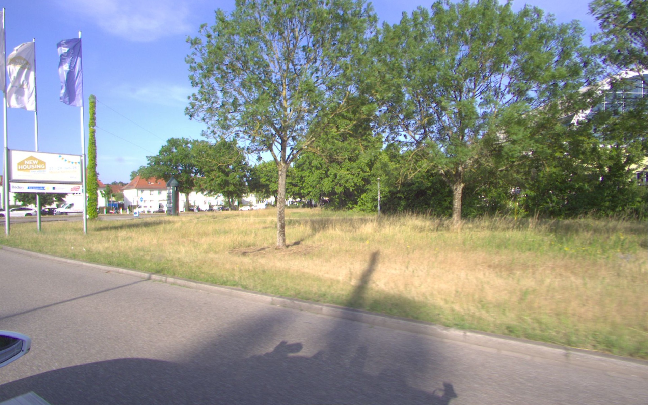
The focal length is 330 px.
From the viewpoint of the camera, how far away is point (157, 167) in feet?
189

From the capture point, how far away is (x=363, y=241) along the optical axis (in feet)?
43.2

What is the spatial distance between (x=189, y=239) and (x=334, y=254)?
27.9 ft

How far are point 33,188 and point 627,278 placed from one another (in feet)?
79.0

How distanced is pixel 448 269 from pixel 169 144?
63.1m

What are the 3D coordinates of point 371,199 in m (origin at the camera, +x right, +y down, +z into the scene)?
(4.52, -0.82, 31.72)

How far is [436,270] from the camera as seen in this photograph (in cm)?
769

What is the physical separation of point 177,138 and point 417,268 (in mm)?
64715

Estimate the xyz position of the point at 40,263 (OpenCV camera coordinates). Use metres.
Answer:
(-8.02, 1.50, 9.35)

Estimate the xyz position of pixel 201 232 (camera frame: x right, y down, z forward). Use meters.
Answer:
(-6.50, 1.22, 17.51)

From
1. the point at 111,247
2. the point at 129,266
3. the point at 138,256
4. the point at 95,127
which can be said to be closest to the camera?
the point at 129,266

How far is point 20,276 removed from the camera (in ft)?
24.9

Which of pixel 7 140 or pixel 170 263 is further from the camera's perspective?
pixel 7 140

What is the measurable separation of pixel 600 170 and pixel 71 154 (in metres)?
32.6

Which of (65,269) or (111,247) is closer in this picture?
(65,269)

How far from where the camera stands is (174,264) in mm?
8407

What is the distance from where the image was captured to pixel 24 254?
445 inches

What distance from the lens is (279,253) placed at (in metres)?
10.7

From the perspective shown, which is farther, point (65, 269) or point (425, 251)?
point (425, 251)

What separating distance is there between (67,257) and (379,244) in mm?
9967

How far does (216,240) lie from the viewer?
14.4 metres

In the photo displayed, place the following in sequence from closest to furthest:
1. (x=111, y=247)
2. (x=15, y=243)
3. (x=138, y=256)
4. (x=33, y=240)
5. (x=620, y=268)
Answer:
(x=620, y=268)
(x=138, y=256)
(x=111, y=247)
(x=15, y=243)
(x=33, y=240)

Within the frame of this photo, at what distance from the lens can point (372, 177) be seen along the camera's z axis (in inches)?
1427
